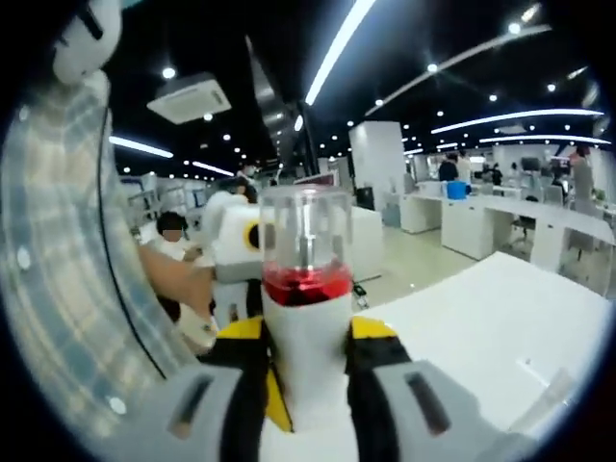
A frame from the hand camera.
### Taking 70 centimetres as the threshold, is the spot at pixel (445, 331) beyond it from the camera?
no

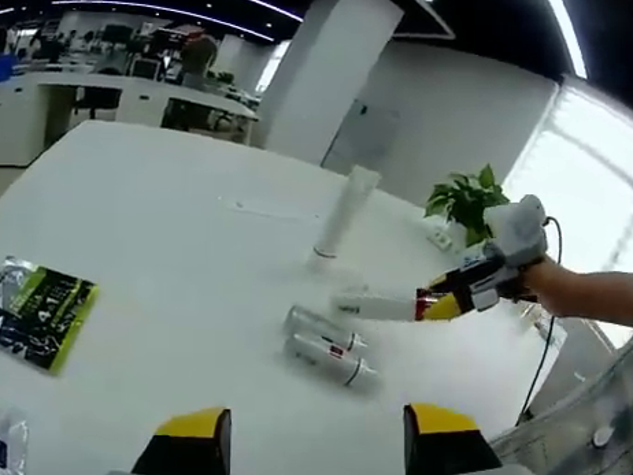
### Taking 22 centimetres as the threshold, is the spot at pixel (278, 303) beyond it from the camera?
yes

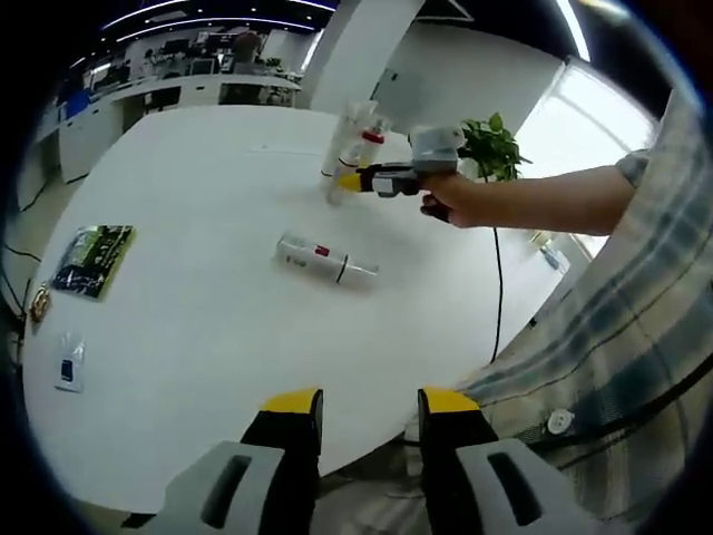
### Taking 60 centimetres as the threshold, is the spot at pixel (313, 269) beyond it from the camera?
no

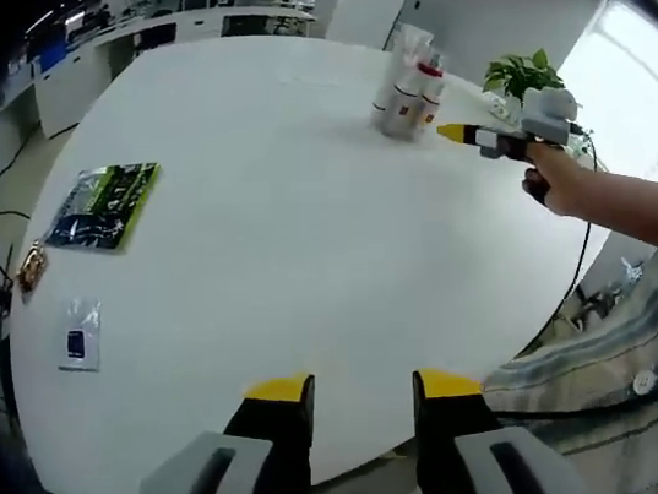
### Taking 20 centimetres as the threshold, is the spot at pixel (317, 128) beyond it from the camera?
yes

